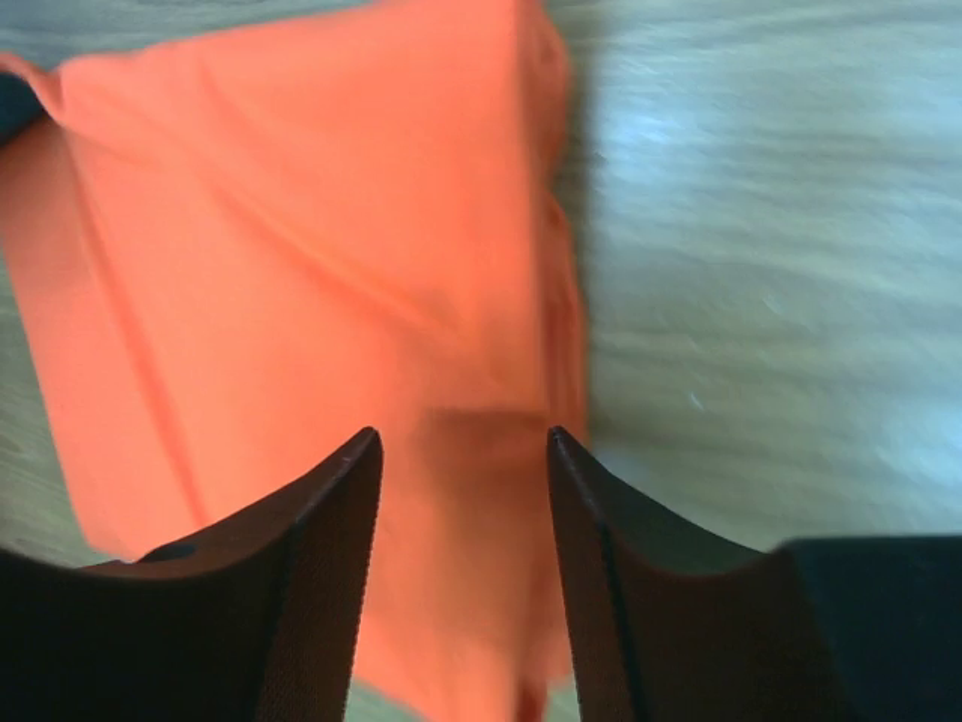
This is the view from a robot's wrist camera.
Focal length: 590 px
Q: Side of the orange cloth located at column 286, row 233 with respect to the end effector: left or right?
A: Left
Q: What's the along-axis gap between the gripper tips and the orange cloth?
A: 5.8 cm
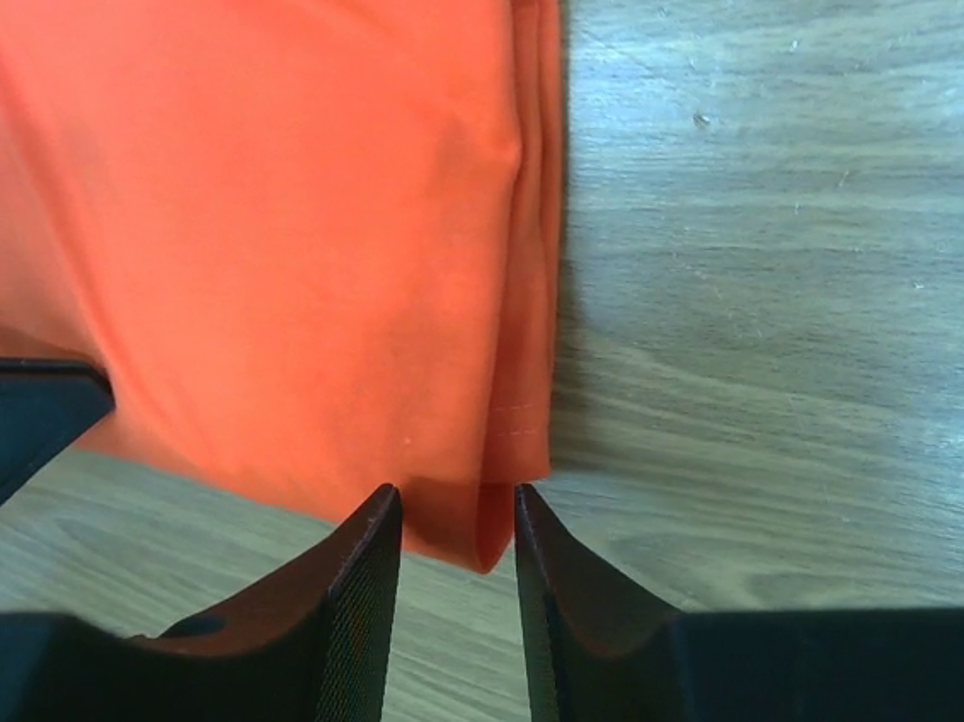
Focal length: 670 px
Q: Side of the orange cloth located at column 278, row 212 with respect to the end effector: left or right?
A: Left
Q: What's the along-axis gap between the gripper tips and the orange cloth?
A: 6.3 cm
